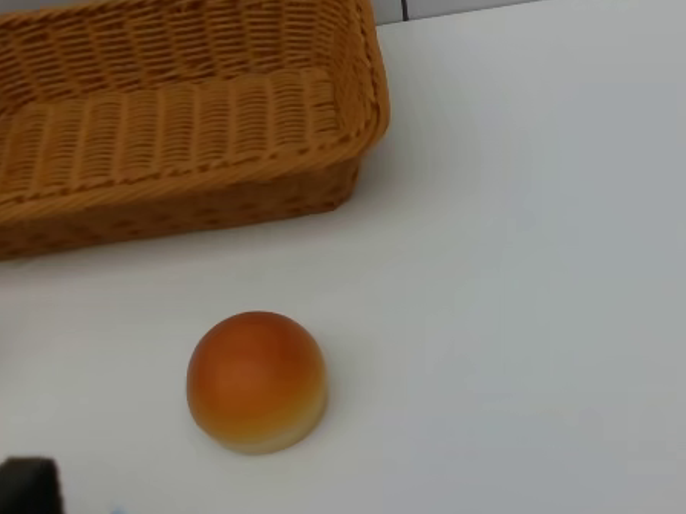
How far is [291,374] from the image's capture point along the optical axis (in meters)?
0.42

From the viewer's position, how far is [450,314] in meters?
0.48

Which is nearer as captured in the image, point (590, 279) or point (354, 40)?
point (590, 279)

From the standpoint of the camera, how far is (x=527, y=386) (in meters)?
0.44

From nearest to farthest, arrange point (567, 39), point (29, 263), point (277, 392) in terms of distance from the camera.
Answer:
point (277, 392) < point (29, 263) < point (567, 39)

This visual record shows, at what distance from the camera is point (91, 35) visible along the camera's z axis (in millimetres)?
621

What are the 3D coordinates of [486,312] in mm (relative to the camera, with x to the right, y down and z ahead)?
(74, 29, 477)

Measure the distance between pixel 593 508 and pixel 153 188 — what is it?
265mm

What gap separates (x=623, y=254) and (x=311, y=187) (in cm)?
17.4

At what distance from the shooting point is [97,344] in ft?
1.65

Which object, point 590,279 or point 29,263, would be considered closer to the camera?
point 590,279

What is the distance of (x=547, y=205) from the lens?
52.4 cm

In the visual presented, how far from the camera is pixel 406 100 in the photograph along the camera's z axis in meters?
0.61

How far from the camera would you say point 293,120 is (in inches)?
23.64

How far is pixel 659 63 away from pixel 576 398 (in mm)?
270

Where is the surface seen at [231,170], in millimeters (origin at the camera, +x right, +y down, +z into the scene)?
(-57, -45, 482)

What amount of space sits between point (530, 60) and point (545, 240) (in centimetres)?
16.8

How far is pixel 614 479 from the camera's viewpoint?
40.3cm

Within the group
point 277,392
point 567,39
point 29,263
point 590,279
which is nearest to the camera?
point 277,392

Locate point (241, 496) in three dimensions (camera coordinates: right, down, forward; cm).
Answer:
(-4.6, 11.0, 42.5)

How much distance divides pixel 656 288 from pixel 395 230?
14.6 cm

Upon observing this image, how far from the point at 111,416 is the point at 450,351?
6.81 inches

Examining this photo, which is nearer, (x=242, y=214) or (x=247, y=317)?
(x=247, y=317)
